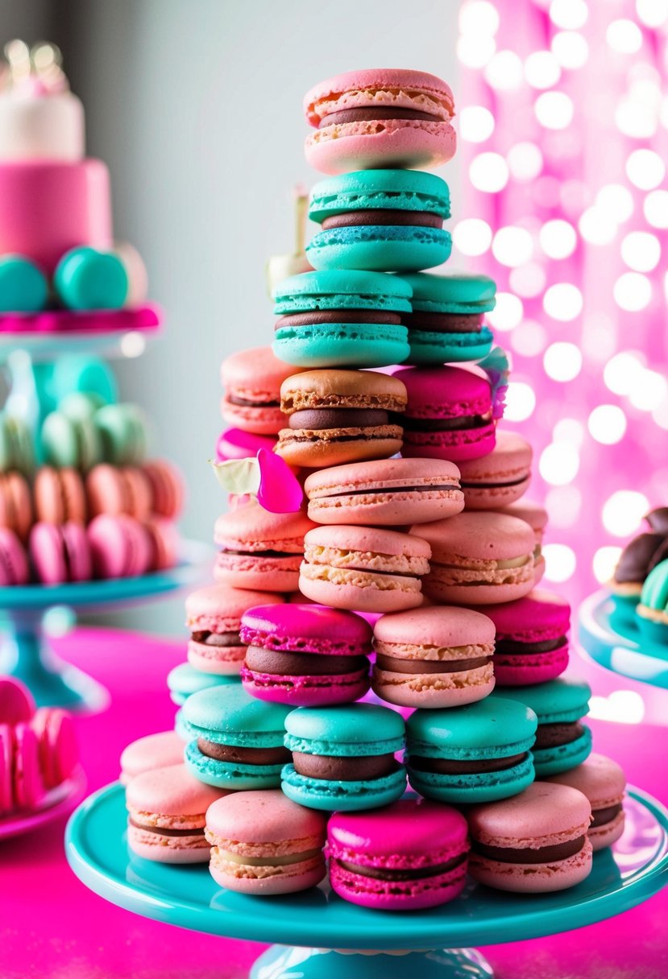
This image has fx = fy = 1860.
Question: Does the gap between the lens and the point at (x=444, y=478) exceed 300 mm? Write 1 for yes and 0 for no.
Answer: 1

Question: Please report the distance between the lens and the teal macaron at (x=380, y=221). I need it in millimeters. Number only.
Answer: 598

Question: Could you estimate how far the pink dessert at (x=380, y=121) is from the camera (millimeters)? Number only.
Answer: 595

